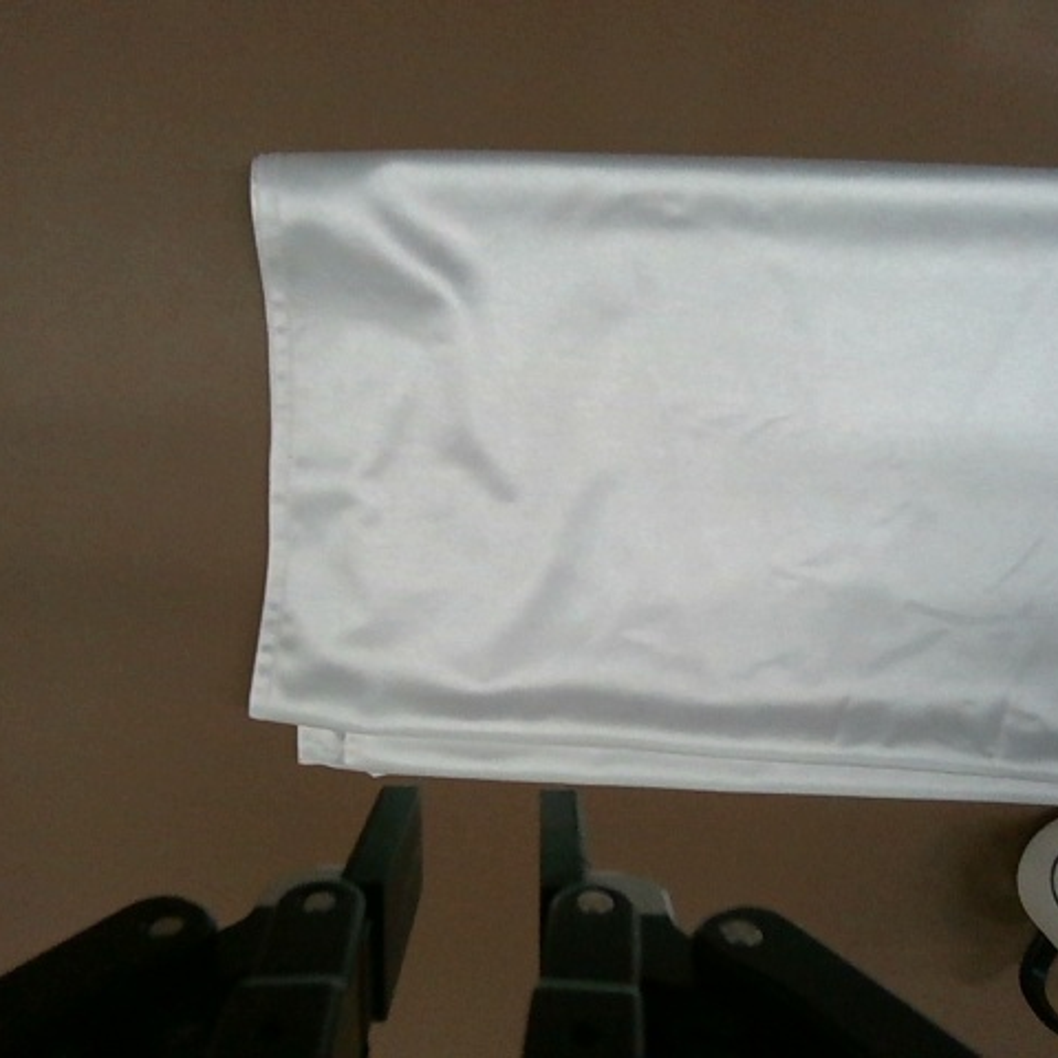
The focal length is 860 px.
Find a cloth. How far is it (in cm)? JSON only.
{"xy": [693, 472], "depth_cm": 48.1}
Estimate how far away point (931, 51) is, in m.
0.445
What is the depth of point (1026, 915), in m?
0.521
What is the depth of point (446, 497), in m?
0.487
